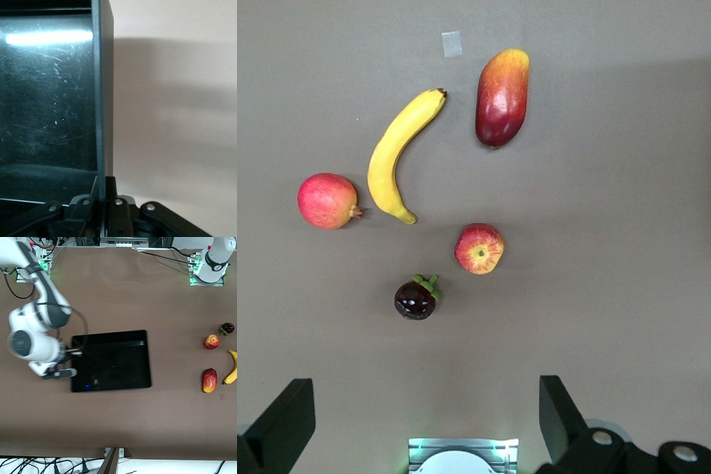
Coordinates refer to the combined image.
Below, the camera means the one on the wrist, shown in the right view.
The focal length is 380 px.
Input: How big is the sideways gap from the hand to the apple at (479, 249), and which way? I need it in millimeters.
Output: Right by 45 mm
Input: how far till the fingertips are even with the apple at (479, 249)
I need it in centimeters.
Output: About 36 cm
